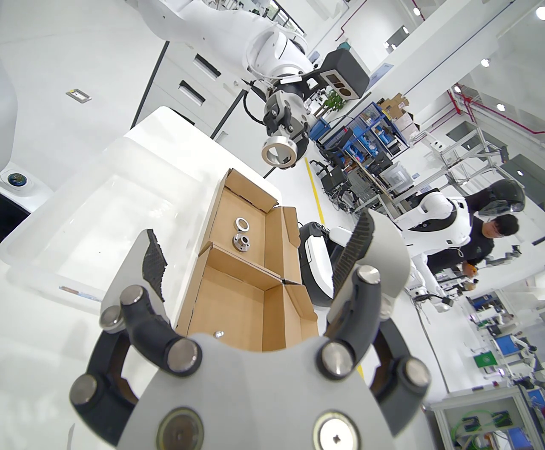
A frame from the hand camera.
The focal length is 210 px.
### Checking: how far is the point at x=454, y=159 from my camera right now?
about 395.2 cm

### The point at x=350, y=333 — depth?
about 6.3 cm

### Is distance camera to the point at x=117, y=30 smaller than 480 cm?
yes

